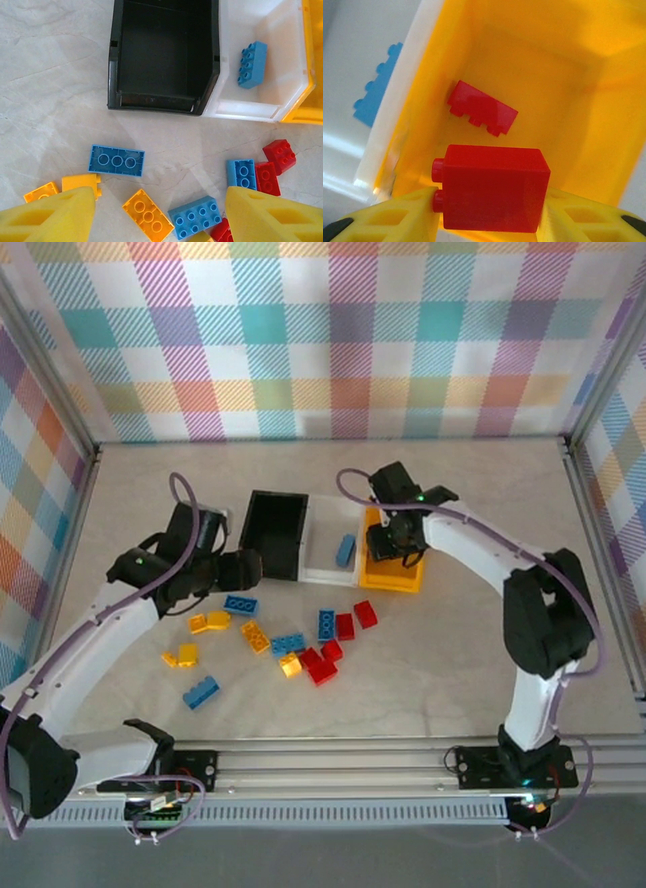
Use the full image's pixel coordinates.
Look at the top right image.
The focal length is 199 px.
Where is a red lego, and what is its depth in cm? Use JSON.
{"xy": [494, 186], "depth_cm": 7.2}
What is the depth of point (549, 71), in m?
0.170
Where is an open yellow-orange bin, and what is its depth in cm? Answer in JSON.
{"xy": [575, 75], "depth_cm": 16.7}
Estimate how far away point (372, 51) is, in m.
0.167
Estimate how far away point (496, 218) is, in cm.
7.6
